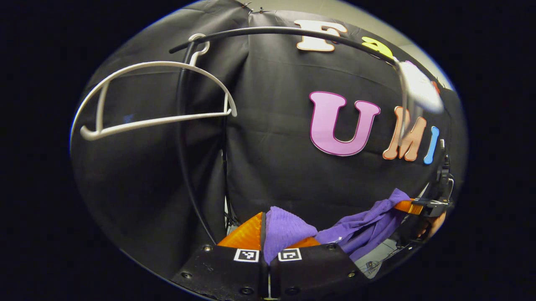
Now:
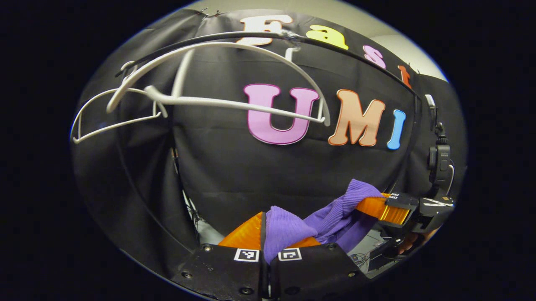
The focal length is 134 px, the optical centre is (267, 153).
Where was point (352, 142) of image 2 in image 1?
[400, 156]
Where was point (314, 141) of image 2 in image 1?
[369, 154]
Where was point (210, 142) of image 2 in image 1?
[270, 147]
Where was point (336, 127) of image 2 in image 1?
[391, 142]
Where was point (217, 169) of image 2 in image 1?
[273, 177]
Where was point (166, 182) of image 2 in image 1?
[211, 186]
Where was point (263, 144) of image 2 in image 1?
[322, 153]
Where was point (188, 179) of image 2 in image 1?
[237, 184]
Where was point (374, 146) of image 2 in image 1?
[414, 161]
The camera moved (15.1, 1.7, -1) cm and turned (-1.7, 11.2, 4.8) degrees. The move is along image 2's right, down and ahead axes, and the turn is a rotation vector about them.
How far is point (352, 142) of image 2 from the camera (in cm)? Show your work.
In image 1: (400, 156)
Lens distortion: too large to triangulate
Estimated depth ~ 54.5 cm
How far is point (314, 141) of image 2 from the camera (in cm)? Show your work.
In image 1: (369, 154)
Lens distortion: too large to triangulate
Estimated depth ~ 55.9 cm
